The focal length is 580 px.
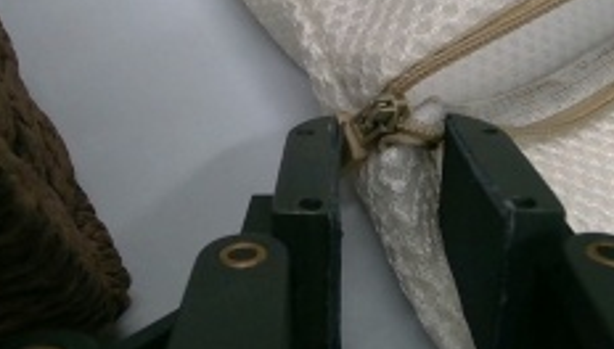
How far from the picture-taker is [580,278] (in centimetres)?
6.5

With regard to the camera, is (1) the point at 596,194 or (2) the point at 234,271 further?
(1) the point at 596,194

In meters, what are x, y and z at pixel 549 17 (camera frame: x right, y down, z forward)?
(0.057, -0.037, 0.130)

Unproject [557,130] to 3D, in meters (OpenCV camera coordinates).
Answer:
(0.062, -0.011, 0.138)

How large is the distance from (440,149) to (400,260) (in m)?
0.023

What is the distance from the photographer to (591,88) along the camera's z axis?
148 mm

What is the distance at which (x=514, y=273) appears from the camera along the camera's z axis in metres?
0.076

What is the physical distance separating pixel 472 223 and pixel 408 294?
0.035 m

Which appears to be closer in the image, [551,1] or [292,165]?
[292,165]

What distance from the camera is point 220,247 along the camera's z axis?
7.4 centimetres

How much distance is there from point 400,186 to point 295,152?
25 millimetres

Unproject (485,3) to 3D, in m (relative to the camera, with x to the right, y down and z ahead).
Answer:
(0.037, -0.035, 0.115)

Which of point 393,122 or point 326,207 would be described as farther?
point 393,122

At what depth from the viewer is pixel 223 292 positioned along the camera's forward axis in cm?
6.6

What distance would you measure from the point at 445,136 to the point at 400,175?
0.037ft

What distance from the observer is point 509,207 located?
0.244 ft

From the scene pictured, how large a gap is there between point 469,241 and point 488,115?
0.055 meters

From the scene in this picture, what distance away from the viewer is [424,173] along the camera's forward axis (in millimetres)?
109

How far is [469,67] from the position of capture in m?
0.120

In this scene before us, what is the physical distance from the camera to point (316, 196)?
0.264ft

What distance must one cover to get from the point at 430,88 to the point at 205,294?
6.8 centimetres
